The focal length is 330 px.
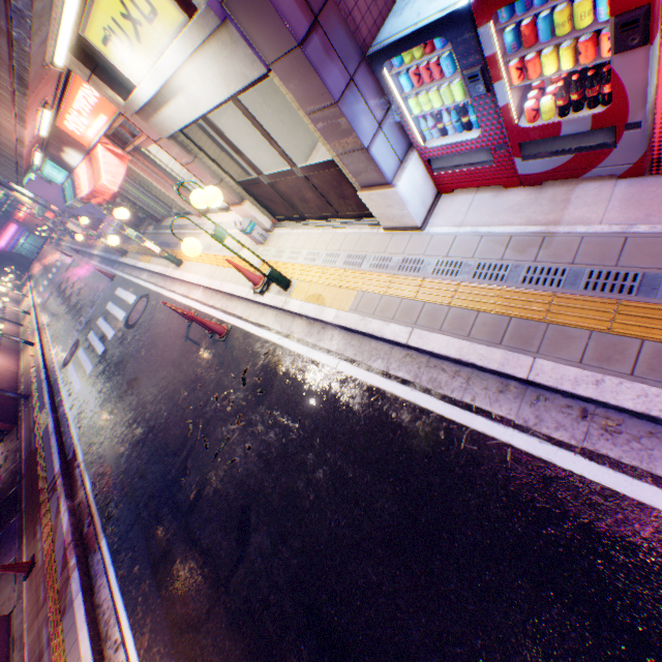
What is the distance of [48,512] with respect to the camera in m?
8.47

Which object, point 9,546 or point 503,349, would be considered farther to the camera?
point 9,546

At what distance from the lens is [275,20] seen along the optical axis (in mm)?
2900

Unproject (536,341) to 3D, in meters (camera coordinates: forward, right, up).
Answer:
(3.22, 2.00, -0.11)

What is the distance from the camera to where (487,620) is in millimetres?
2732

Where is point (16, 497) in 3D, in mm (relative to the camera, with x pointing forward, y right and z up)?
(10266, -9768, -5149)

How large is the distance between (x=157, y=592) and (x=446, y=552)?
4.77 meters

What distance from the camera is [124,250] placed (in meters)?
15.6

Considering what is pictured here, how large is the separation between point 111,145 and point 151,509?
8.46m

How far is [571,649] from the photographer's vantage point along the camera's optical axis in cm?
239

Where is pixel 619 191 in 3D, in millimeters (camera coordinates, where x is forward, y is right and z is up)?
(3354, 2919, 1410)

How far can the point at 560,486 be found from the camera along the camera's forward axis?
2.82 metres

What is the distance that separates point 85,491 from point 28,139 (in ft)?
26.5

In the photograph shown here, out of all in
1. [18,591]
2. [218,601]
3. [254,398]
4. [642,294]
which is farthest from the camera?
[18,591]

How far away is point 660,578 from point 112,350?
13.7 meters

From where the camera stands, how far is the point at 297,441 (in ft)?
15.7

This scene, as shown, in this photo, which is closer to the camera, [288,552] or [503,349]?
[503,349]

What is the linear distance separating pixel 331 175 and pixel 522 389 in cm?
385

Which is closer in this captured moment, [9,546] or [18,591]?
[18,591]

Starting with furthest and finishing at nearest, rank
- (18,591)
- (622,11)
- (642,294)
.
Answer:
(18,591)
(642,294)
(622,11)

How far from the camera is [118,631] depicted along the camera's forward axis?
17.5 ft

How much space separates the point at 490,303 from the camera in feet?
12.0

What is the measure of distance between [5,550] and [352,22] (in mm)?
13648
